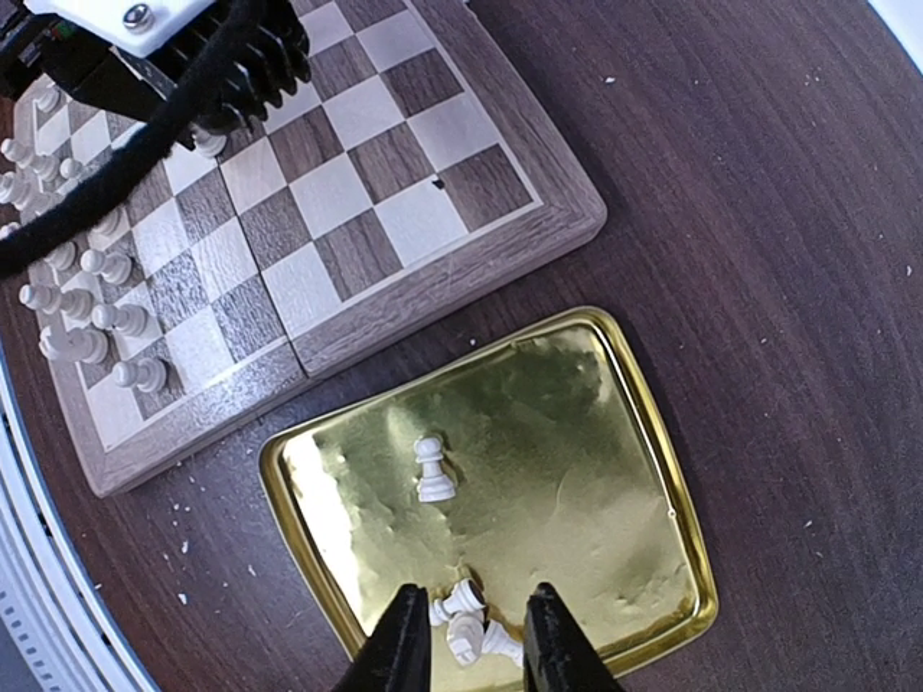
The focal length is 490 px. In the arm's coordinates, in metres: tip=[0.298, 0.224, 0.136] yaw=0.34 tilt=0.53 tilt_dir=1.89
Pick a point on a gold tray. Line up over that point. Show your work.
Gold tray: pixel (571, 500)
Spot straight below the gripper: (474, 495)
Offset right in the picture ≈ 0.044 m
Offset up in the picture ≈ -0.004 m
Picture right, in the arm's axes = (cos(yaw), sin(yaw)) = (cos(0.34), sin(0.34)) = (0.943, 0.333)
Picture up, in the arm's axes = (-sin(yaw), cos(yaw)) = (-0.333, 0.943)
Move = offset right × picture right + offset up × picture up = 0.044 × (0.943, 0.333) + (-0.004) × (-0.333, 0.943) = (0.043, 0.011) m
Target = tip + move = (0.298, 0.224) + (0.043, 0.011) = (0.341, 0.235) m
Distance to move = √(0.043² + 0.011²) = 0.044 m
Lined up before the move (within 0.02 m)? 0.044 ≥ 0.02, so no
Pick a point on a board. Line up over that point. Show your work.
Board: pixel (405, 186)
Spot straight below the gripper: (474, 495)
Offset right in the picture ≈ -0.026 m
Offset up in the picture ≈ 0.132 m
Picture right, in the arm's axes = (cos(yaw), sin(yaw)) = (cos(0.34), sin(0.34)) = (0.943, 0.333)
Picture up, in the arm's axes = (-sin(yaw), cos(yaw)) = (-0.333, 0.943)
Move = offset right × picture right + offset up × picture up = -0.026 × (0.943, 0.333) + 0.132 × (-0.333, 0.943) = (-0.068, 0.116) m
Target = tip + move = (0.298, 0.224) + (-0.068, 0.116) = (0.230, 0.340) m
Distance to move = √((-0.068)² + 0.116²) = 0.134 m
Lined up before the move (within 0.02 m)? 0.134 ≥ 0.02, so no
